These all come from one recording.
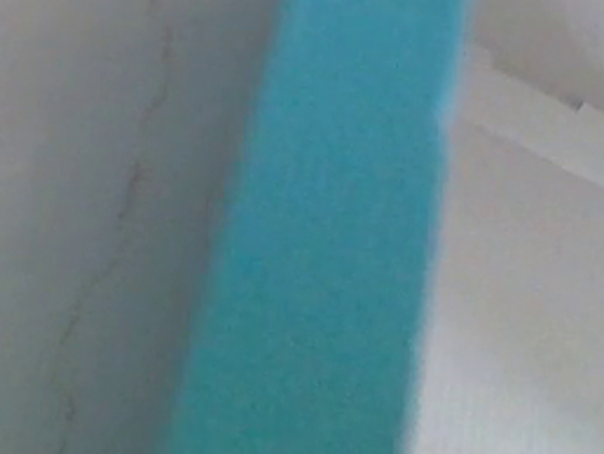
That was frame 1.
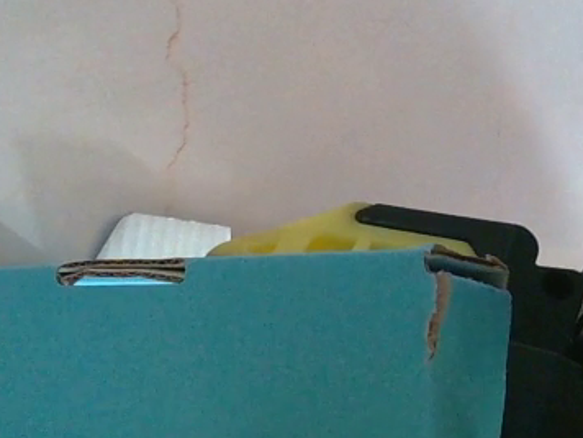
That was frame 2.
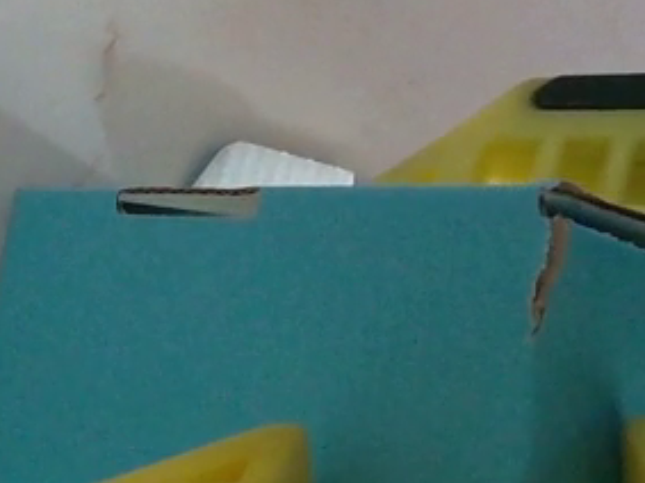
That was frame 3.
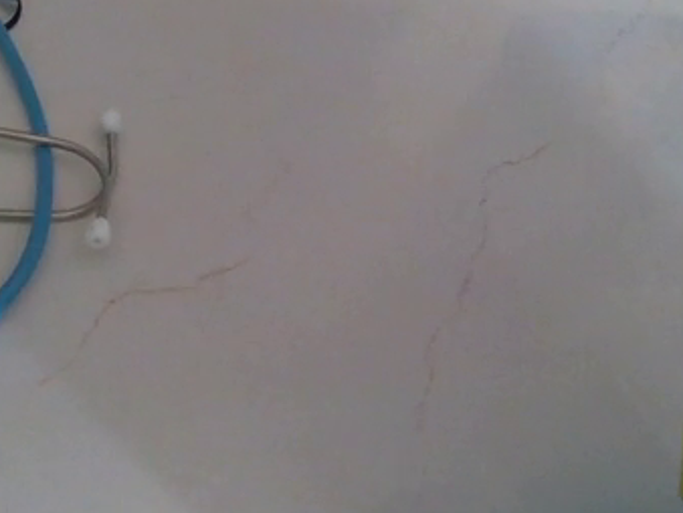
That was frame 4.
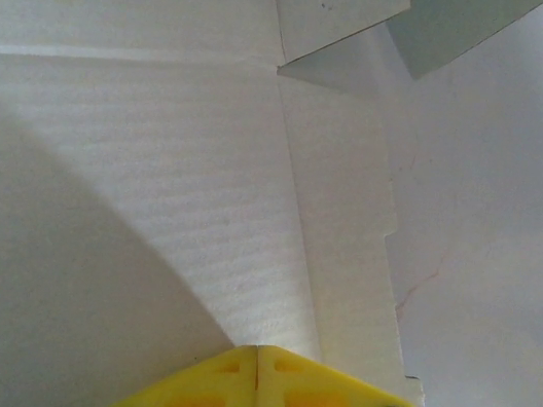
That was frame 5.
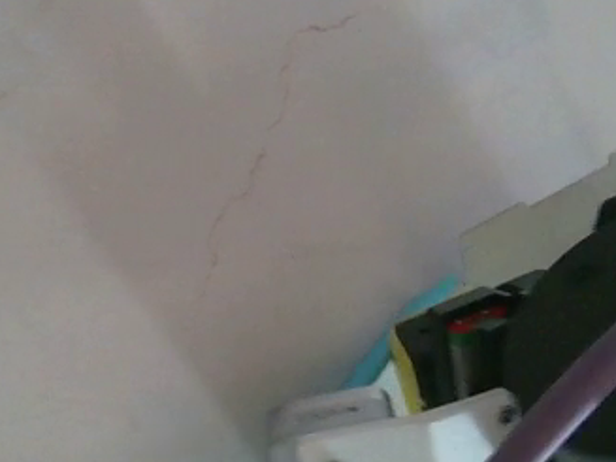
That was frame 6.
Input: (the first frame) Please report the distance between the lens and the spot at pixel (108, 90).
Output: 25.5 centimeters
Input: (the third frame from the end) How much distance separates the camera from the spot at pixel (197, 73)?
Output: 44.6 centimeters
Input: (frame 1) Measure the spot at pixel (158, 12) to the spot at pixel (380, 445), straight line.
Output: 19.5 centimeters
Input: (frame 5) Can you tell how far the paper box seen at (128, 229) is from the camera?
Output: 8.3 centimeters
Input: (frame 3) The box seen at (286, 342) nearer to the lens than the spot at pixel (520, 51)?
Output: yes
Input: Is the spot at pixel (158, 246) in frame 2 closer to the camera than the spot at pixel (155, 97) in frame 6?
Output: yes
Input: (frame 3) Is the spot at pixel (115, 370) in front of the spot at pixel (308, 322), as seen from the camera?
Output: no
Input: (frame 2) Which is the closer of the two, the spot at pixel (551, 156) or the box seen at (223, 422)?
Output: the box seen at (223, 422)
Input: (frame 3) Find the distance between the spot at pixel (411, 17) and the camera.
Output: 23.5 centimeters
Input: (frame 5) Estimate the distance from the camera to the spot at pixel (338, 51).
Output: 11.7 centimeters
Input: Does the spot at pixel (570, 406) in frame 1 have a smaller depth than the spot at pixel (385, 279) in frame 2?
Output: no
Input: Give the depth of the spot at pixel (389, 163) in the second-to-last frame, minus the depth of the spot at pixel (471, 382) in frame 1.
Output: -16.7 centimeters
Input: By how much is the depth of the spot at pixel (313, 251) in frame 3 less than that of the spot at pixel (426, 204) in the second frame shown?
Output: 16.6 centimeters
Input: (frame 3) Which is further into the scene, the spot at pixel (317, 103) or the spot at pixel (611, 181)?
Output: the spot at pixel (317, 103)
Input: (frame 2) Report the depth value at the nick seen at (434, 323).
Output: 8.4 centimeters
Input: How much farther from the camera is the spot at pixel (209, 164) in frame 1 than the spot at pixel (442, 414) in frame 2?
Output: 18.0 centimeters
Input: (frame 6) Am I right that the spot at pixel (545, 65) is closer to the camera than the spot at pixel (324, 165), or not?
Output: no
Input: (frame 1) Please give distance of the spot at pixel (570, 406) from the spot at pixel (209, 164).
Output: 14.2 centimeters
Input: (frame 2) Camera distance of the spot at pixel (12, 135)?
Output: 17.6 centimeters
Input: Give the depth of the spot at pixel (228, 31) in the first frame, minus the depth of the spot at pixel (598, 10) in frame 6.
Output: -38.4 centimeters
